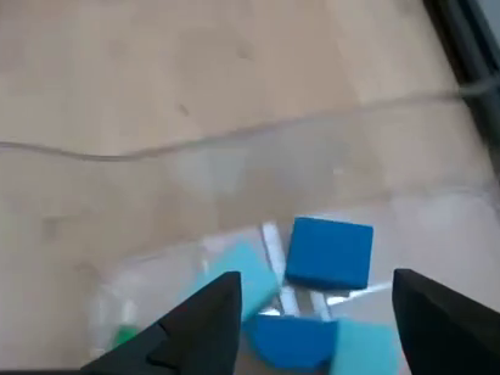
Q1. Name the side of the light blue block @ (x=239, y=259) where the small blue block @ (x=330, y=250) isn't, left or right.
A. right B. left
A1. B

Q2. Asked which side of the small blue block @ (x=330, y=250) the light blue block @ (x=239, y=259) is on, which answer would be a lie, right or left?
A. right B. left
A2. A

